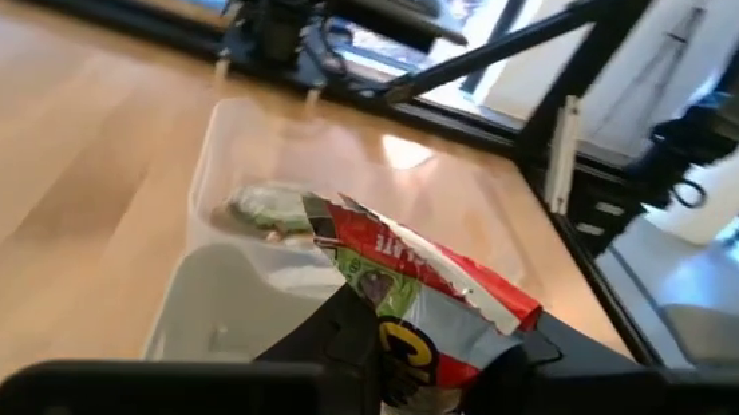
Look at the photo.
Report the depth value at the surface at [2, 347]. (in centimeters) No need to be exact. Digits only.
20
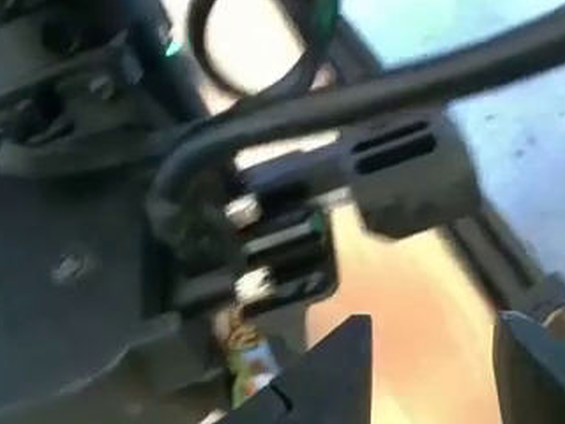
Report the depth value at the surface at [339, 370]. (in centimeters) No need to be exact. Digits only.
8
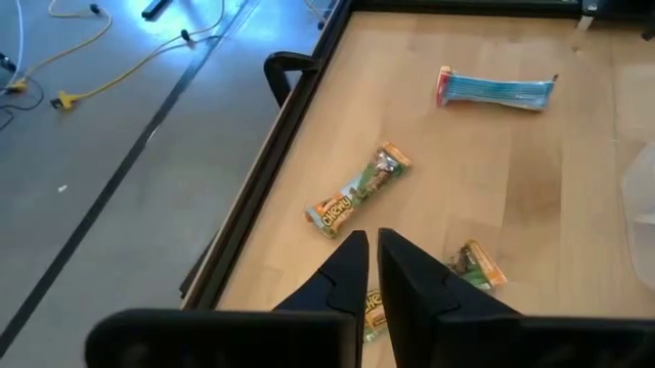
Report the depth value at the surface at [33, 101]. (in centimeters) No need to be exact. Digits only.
208
